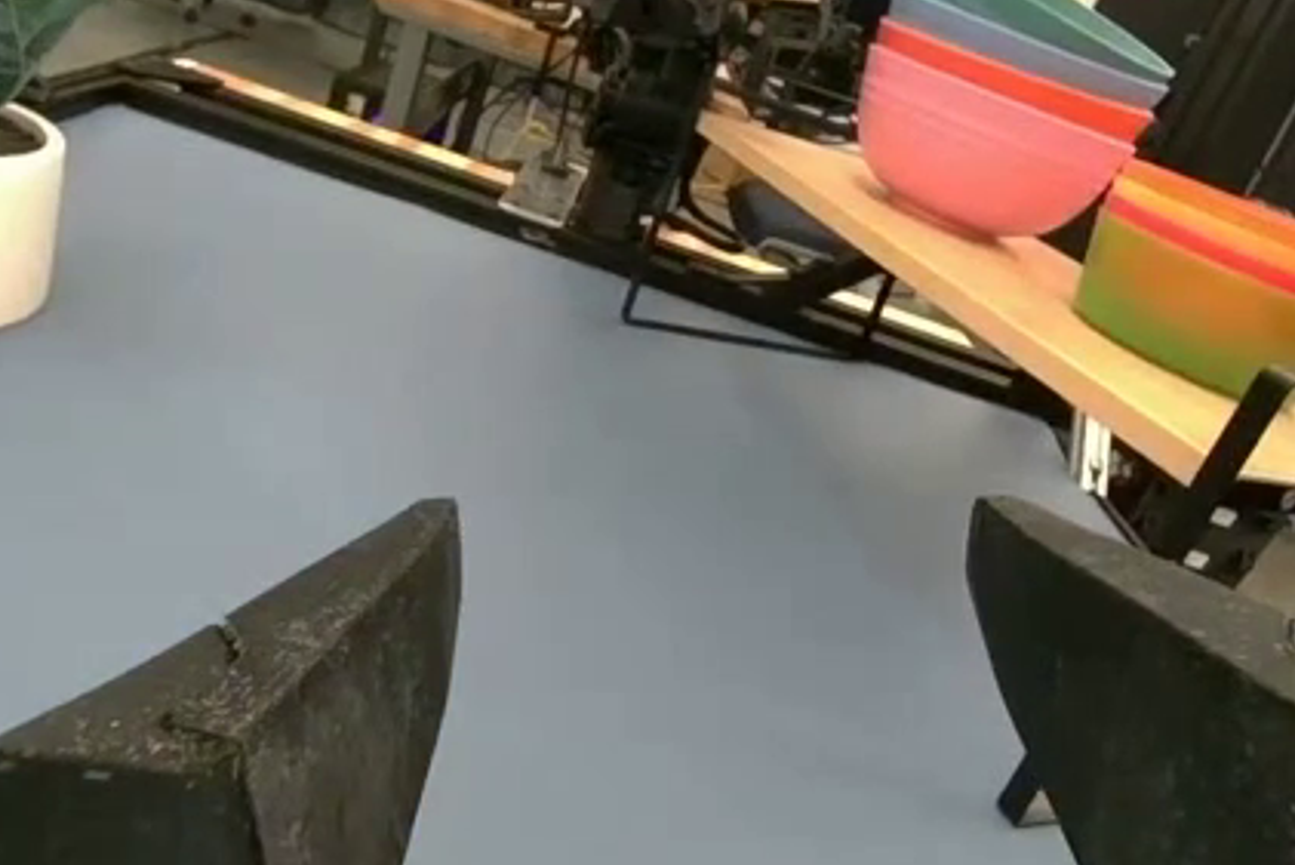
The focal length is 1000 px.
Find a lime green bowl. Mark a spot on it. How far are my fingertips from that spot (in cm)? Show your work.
Where the fingertips would meet: at (720, 544), depth ≈ 11.0 cm
Lime green bowl: at (1204, 318), depth ≈ 38.6 cm
Forward = object depth - fingertip depth = 38.6 - 11.0 = 27.6 cm
Right of the fingertips ≈ 21.5 cm
Down from the fingertips ≈ -3.9 cm
Distance = √(forward² + right² + down²) = √(27.6² + 21.5² + (-3.9)²) = 35.2 cm
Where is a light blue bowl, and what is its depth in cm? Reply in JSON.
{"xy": [921, 10], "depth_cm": 49.9}
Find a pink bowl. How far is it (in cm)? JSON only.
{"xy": [982, 161], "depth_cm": 51.5}
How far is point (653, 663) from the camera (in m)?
0.373
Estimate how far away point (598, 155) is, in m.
0.727
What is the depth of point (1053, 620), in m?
0.088
